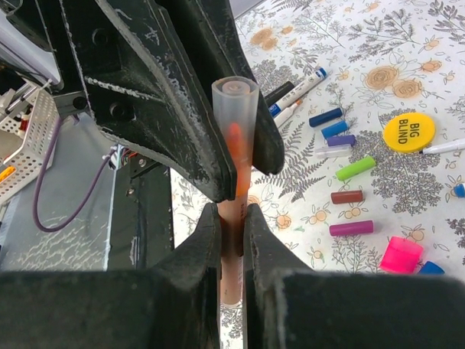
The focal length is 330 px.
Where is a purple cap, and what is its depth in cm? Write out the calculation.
Position in the image: (361, 226)
Endpoints: (330, 230), (373, 226)
Size in the image = √((373 − 330)² + (230 − 226)²) = 43 px
Physical size ≈ 4.0 cm
Distance = focal length × physical size ÷ size in the image = 330 × 4.0 ÷ 43 = 30.7 cm
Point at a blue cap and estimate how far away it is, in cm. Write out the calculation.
Position in the image: (340, 126)
Endpoints: (322, 134), (346, 124)
Size in the image = √((346 − 322)² + (134 − 124)²) = 26 px
Physical size ≈ 3.0 cm
Distance = focal length × physical size ÷ size in the image = 330 × 3.0 ÷ 26 = 38.1 cm
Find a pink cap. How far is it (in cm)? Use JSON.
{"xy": [401, 257], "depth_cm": 28.0}
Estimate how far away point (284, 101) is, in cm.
46.8
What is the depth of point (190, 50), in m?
0.12
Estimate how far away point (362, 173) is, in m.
0.36
